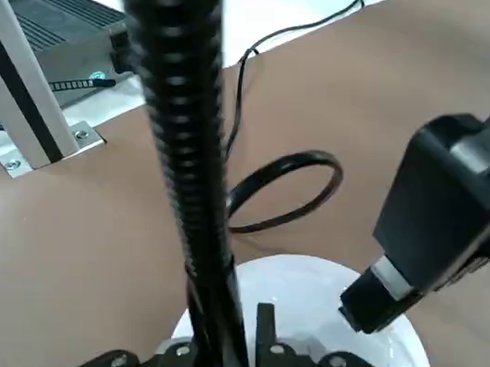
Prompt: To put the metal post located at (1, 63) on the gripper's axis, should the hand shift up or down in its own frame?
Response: up

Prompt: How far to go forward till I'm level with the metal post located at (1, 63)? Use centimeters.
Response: 10.5

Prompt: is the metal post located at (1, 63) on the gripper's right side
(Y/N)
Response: N.

